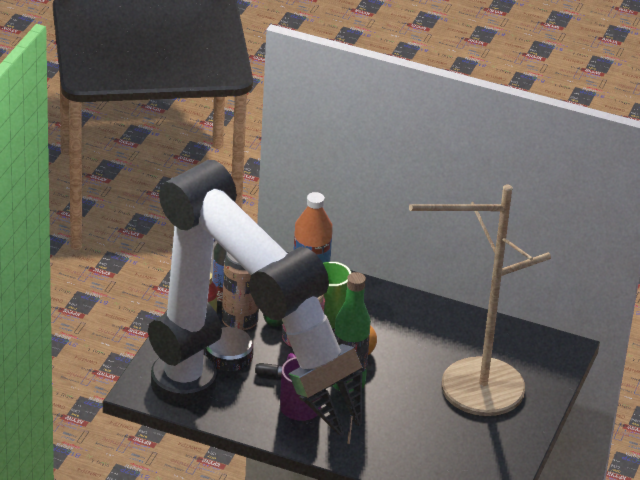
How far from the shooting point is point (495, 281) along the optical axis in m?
4.245

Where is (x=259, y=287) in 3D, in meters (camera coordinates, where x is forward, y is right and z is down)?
(3.970, -0.094, 0.074)

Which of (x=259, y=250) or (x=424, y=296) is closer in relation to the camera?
(x=259, y=250)

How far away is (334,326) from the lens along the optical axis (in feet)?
14.789

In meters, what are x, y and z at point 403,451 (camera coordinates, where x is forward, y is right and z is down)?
(4.270, 0.140, 0.355)

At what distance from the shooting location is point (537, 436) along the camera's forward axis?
4.316 metres

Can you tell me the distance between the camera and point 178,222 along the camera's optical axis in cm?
408.5

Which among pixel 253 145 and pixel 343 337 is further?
pixel 253 145

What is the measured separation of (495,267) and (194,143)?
2285 mm

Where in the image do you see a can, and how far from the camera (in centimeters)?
[231, 350], 439.5 centimeters

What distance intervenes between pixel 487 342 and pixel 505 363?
12.3 centimetres

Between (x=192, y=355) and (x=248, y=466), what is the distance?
1107 mm

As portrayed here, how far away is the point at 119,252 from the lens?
19.863ft

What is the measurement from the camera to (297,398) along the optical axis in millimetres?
4286

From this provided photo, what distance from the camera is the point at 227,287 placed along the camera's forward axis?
4437mm

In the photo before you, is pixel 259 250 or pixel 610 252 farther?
pixel 610 252

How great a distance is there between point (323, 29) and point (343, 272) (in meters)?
2.444

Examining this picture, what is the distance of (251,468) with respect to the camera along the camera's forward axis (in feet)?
17.571

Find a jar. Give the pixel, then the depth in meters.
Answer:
(237, 297), 4.437 meters
